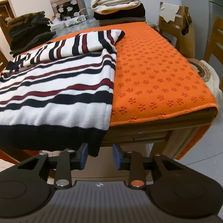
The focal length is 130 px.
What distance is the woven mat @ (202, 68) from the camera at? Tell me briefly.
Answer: Its depth is about 0.772 metres.
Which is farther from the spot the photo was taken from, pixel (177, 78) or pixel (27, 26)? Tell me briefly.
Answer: That's pixel (27, 26).
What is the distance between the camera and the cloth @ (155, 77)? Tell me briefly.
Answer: 0.223 metres from the camera.
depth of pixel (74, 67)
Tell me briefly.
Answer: That's 0.277 metres.
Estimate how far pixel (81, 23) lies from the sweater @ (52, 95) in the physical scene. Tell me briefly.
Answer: My estimate is 0.945 metres.
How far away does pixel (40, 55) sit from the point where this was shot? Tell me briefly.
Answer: Roughly 0.343 metres.
